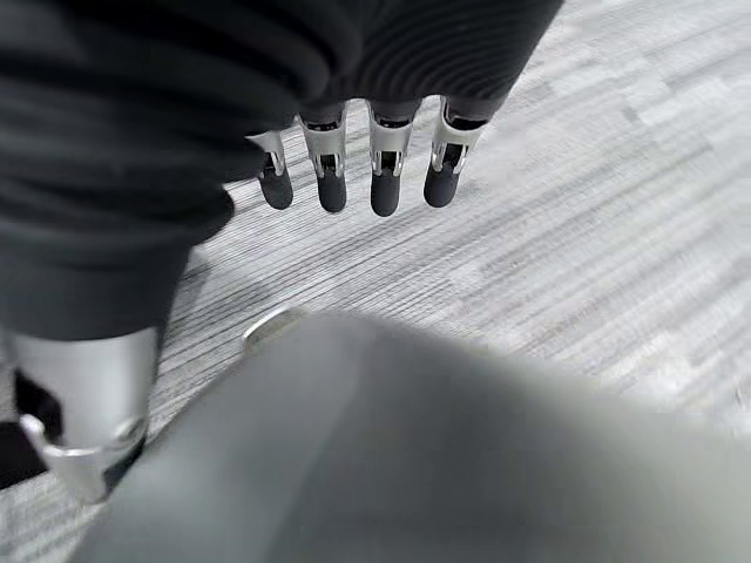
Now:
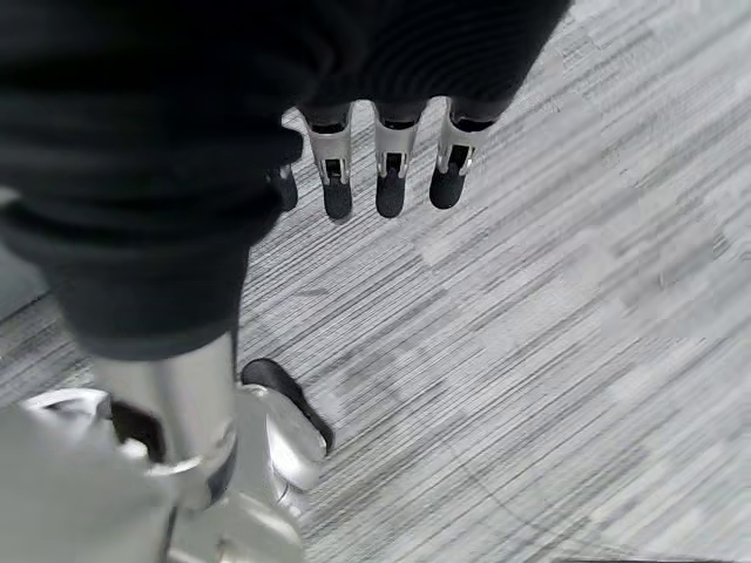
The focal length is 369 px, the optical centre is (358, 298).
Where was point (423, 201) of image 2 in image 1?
[504, 269]
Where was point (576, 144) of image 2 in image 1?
[662, 224]
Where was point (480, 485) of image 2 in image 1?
out of view
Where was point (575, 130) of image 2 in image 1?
[659, 209]
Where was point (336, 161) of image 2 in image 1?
on the gripper
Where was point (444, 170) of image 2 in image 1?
on the gripper
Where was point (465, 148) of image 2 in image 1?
on the gripper
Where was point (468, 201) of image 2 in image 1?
[554, 274]
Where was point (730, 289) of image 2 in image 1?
out of view
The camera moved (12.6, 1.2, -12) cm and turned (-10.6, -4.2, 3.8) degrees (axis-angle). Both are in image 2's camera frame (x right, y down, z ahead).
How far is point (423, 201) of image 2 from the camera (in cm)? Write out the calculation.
In image 1: (504, 269)
Lens distortion: small
With the camera's turn undone = (504, 269) rotated by (10.6, 4.2, -3.8) degrees = (537, 185)
Disparity in x = 537 - 423 = 114 px
Pixels from centre = 537 - 358 = 179 px
Depth = (focal length · move right - pixels from centre · move ahead) / disparity = (369 · 12.6 - 179 · (-12)) / 114 = (4649.4 - (-2148)) / 114 = 6797.4 / 114 = 59.6 cm
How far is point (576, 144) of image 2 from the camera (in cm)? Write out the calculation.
In image 1: (662, 224)
Lens distortion: small
With the camera's turn undone = (662, 224) rotated by (10.6, 4.2, -3.8) degrees = (724, 117)
Disparity in x = 724 - 576 = 148 px
Pixels from centre = 724 - 358 = 366 px
Depth = (focal length · move right - pixels from centre · move ahead) / disparity = (369 · 12.6 - 366 · (-12)) / 148 = (4649.4 - (-4392)) / 148 = 9041.4 / 148 = 61.1 cm
